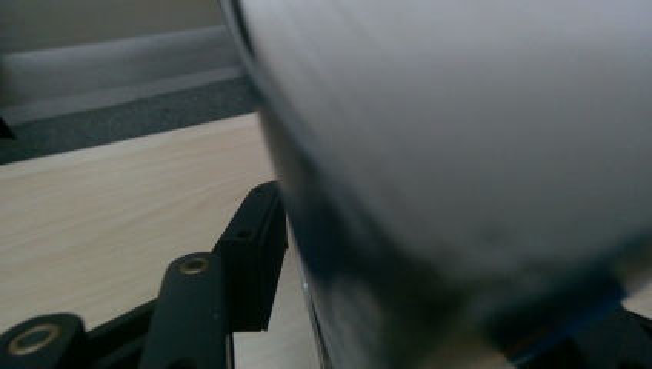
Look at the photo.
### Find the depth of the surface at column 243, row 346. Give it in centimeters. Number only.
23.2

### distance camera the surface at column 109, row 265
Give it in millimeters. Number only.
262

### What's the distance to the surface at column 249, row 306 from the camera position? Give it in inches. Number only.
2.9

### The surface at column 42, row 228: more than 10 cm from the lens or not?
Yep

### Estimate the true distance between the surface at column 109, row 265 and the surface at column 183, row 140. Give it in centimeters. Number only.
14.4

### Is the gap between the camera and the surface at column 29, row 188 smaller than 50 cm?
Yep

